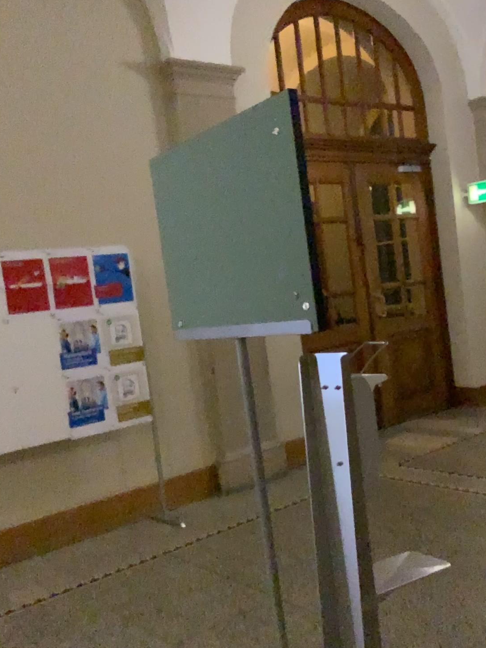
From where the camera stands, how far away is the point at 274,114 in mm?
1217

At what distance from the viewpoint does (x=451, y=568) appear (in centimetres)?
351

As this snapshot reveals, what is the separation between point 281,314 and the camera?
1.25 meters

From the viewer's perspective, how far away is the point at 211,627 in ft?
10.6

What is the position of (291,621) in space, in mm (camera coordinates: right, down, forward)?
(209, 1282, 3065)

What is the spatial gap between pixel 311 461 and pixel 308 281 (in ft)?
1.88

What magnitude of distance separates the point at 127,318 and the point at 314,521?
3.48m

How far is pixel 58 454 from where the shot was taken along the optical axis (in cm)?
477

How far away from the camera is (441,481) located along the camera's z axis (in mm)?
4894

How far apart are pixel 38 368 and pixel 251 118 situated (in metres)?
3.51

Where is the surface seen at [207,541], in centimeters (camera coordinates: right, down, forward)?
(-21, 134, 439)

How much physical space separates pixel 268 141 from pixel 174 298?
47cm

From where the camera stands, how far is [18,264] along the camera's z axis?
14.5 ft

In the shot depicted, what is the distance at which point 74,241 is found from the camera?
16.2ft

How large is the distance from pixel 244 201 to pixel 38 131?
13.3ft

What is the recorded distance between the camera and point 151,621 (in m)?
3.39

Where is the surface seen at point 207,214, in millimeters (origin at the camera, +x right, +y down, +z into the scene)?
(-68, -215, 1407)
